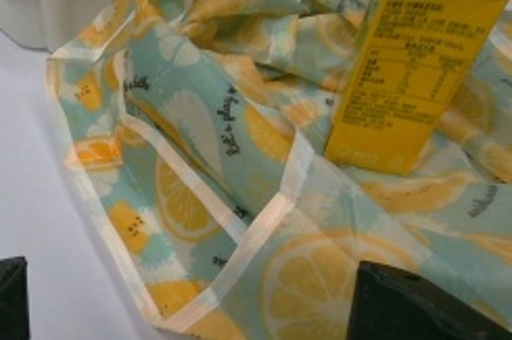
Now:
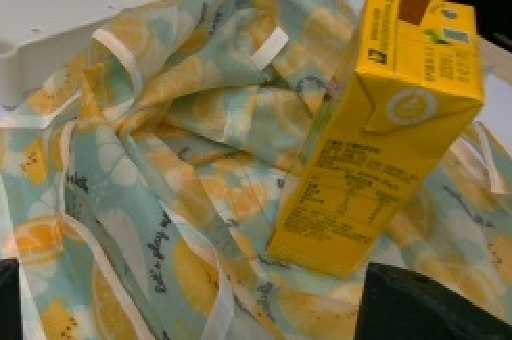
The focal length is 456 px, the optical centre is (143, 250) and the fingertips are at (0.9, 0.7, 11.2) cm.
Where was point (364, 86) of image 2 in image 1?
out of view
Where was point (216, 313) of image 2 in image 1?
[295, 156]
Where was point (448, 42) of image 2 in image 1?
out of view
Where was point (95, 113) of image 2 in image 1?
[151, 14]
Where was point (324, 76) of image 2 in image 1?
out of view
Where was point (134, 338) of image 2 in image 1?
[206, 216]
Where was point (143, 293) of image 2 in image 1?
[212, 167]
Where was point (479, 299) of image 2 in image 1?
out of view
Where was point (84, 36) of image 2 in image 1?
out of view
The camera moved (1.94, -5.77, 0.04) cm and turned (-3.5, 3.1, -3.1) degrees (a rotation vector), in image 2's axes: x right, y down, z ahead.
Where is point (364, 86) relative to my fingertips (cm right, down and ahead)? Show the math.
Same point in image 1: out of view, so can't triangulate
Depth by eye ≈ 14.8 cm
Right of the camera = (x − centre x) × depth / focal length = (364 − 143) × 14.8 / 456 = 7.2 cm
Down from the camera = (y − centre y) × depth / focal length = (86 − 250) × 14.8 / 456 = -5.3 cm
From the fingertips = (right, down, depth) − fingertips = (7.2, -5.3, 14.8) − (0.9, 0.7, 11.2) = (6.3, -6.0, 3.6) cm
If I closed now, would that point be between the fingertips? no
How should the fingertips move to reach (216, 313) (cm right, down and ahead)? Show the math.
Same point in image 1: (295, 156)
Lens distortion: small
Without the rotation = (295, 156) rotated by (3.5, -3.1, 3.1) degrees = (276, 136)
Shift in y = 136 − 313 = -177 px
Pixels from centre = 136 − 250 = -114 px
Depth = (focal length × move down − pixels from centre × move ahead) / shift = (456 × (-5.77) − (-114) × 0.04) / (-177) = (-2631.12 − (-4.56)) / (-177) = -2626.56 / (-177) = 14.8 cm
Right of the camera = (x − centre x) × depth / focal length = (216 − 143) × 14.8 / 456 = 2.4 cm
Down from the camera = (y − centre y) × depth / focal length = (313 − 250) × 14.8 / 456 = 2.0 cm
From the fingertips = (right, down, depth) − fingertips = (2.4, 2.0, 14.8) − (0.9, 0.7, 11.2) = (1.5, 1.3, 3.6) cm
If I closed now, would that point be between the fingertips? no
